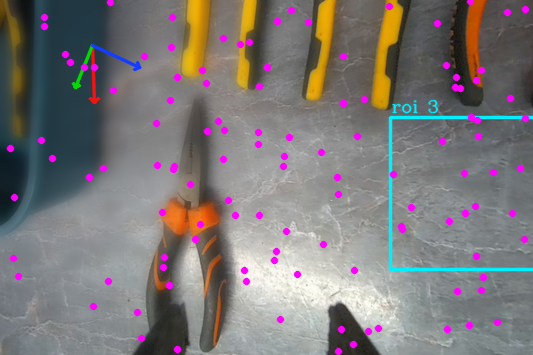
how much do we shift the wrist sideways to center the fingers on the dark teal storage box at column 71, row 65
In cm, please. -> Left by 12.1 cm
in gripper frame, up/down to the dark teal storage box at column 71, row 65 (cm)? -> Up by 3.7 cm
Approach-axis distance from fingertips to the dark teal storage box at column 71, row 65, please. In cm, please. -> Approximately 14.6 cm
